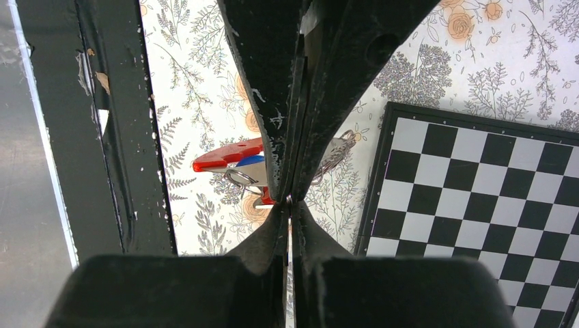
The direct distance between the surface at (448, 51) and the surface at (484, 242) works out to 0.234 meters.
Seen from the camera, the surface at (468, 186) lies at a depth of 0.344 meters.
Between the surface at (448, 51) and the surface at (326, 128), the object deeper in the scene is the surface at (448, 51).
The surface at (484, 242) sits 0.362 meters from the camera.
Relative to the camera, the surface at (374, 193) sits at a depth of 0.344 meters.
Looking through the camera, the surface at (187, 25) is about 0.315 meters away.
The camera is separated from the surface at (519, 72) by 0.338 meters.
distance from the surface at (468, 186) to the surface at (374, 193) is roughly 0.112 meters
